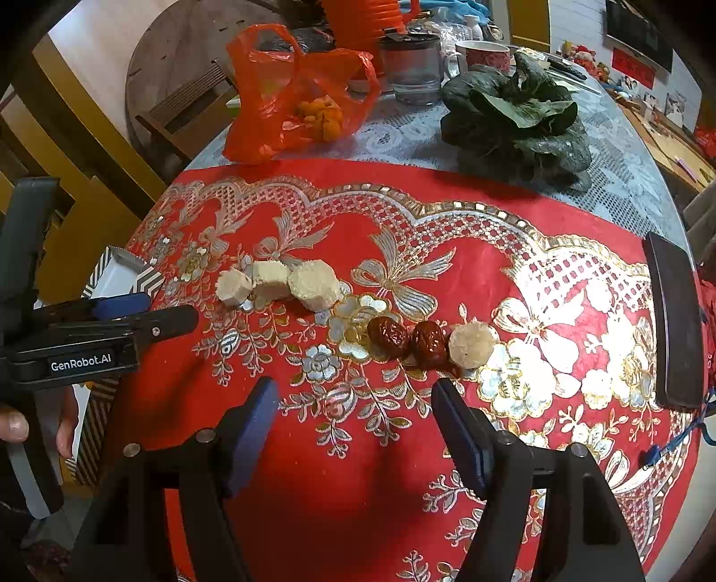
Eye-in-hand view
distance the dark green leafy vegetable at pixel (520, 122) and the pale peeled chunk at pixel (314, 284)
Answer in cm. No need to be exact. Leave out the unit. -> 21
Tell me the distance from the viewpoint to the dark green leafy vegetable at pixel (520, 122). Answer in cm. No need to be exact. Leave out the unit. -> 15
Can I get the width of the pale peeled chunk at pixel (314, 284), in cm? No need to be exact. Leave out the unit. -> 4
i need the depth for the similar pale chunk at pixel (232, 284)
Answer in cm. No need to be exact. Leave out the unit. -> 21
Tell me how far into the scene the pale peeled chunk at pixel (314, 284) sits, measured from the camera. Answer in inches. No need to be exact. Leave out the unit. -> 7
